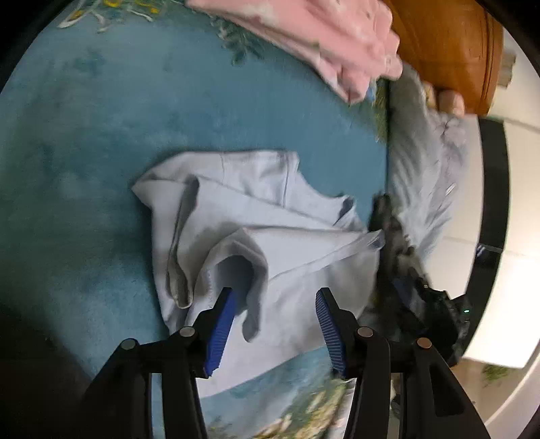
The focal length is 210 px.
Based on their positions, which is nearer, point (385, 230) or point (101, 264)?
point (101, 264)

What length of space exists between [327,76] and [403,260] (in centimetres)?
39.4

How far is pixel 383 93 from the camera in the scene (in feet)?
1.482

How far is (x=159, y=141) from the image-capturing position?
4.56 inches

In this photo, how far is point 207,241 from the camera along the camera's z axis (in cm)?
15.3

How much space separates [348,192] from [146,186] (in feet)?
1.005

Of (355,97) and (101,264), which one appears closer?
(101,264)

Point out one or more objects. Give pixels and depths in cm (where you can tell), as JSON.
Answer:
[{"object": "pink garment", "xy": [321, 41]}, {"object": "teal bedspread", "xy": [84, 152]}, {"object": "pale lilac garment", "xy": [236, 216], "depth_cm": 16.9}]

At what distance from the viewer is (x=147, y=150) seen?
11.1 centimetres

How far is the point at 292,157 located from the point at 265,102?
65 mm

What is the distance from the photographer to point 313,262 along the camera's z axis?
253 millimetres

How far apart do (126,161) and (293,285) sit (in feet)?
0.702

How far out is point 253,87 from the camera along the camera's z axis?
0.161m

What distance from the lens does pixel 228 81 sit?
14.1 cm

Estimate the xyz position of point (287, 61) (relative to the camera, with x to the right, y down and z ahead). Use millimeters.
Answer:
(16, -205, 184)

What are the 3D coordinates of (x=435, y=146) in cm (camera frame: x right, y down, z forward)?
(47.0, -25.3, 42.4)

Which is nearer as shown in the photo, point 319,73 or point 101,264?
point 101,264

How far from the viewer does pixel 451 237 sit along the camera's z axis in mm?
1242
